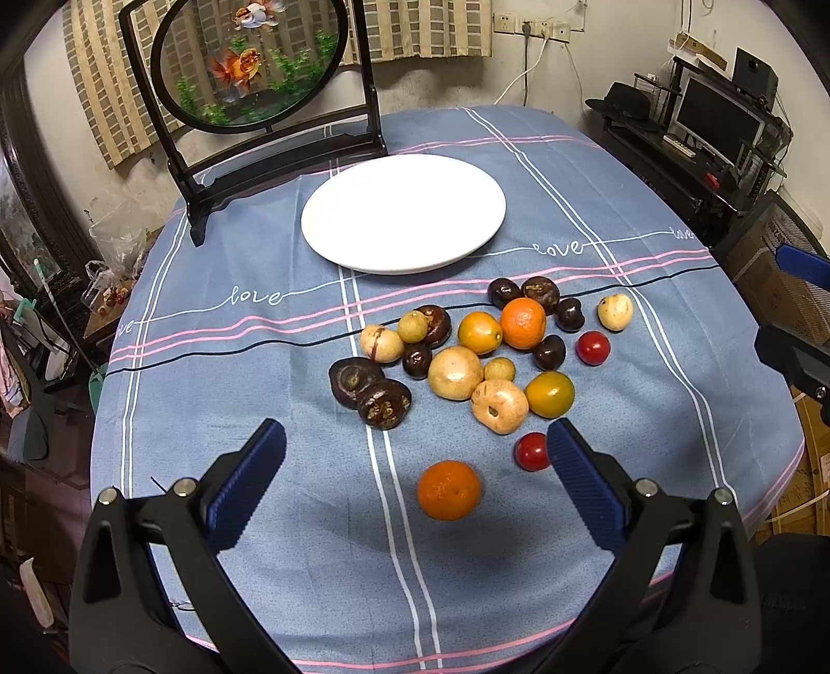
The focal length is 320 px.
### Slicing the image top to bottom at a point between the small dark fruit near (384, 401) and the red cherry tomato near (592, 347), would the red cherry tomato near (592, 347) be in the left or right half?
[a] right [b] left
a

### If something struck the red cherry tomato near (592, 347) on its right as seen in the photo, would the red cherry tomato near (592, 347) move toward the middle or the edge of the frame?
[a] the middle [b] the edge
a

